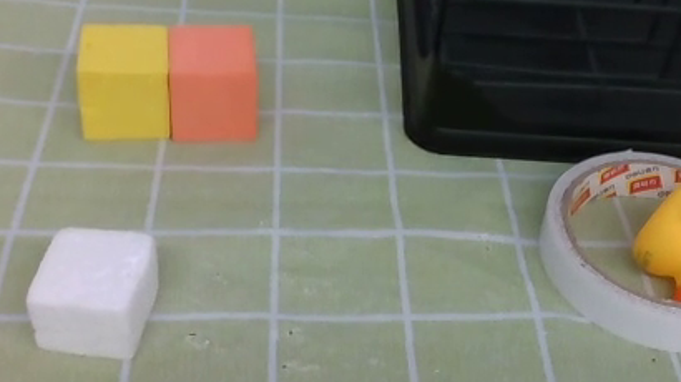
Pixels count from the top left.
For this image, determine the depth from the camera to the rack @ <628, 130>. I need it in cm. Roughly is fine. about 46cm
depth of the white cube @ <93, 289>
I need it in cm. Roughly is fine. about 34cm
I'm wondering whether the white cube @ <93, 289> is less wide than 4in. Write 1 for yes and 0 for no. 1
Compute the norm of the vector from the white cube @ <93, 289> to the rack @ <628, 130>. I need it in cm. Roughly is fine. about 25cm
